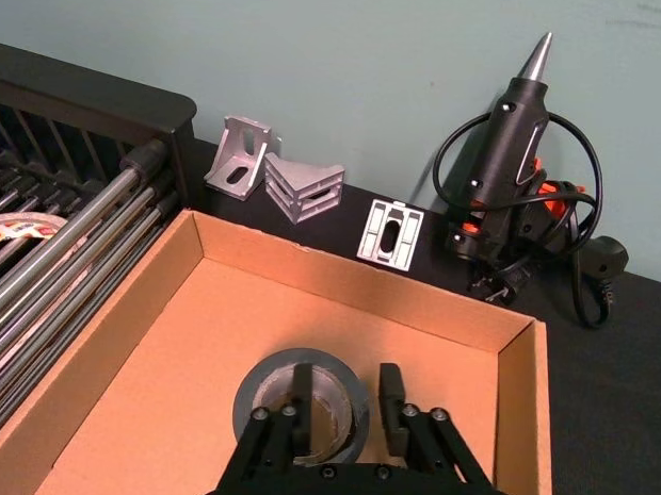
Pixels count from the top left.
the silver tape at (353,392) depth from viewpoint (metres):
0.19
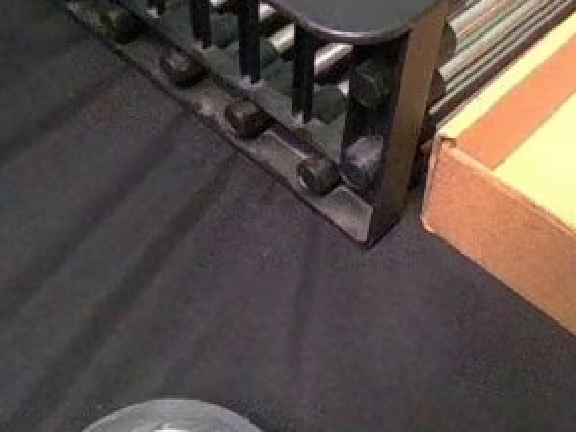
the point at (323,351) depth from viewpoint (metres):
0.22
